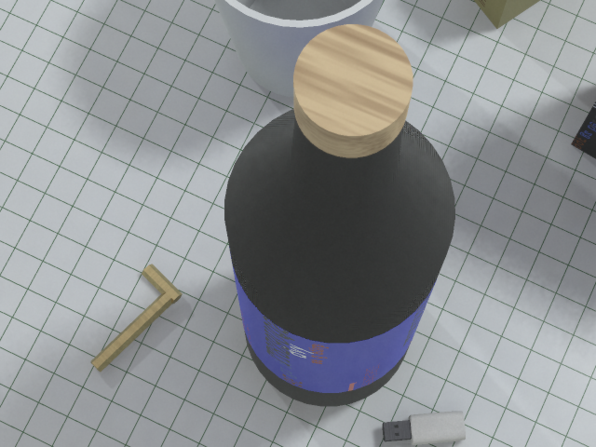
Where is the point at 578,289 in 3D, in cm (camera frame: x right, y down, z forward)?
(12.8, 3.0, 64.9)

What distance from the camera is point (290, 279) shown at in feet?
1.458

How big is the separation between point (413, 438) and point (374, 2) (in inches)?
7.49

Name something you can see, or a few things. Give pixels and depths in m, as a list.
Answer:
- bottle (338, 223): 0.416 m

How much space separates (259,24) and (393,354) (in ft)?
0.466

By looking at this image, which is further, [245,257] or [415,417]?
[415,417]

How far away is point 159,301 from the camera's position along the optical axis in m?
0.641

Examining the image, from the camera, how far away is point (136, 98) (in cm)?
67.4

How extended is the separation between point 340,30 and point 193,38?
1.089 feet

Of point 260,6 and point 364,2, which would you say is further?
point 260,6

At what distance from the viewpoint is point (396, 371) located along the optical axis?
63.4 cm

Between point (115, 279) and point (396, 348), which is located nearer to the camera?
point (396, 348)

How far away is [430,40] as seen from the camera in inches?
26.85

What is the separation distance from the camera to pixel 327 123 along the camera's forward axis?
1.153 ft

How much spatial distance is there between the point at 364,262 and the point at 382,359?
125mm

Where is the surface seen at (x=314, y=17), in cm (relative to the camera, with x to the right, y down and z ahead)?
(0.8, -9.9, 68.1)

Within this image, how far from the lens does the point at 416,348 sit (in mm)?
641

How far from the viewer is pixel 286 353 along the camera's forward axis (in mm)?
533
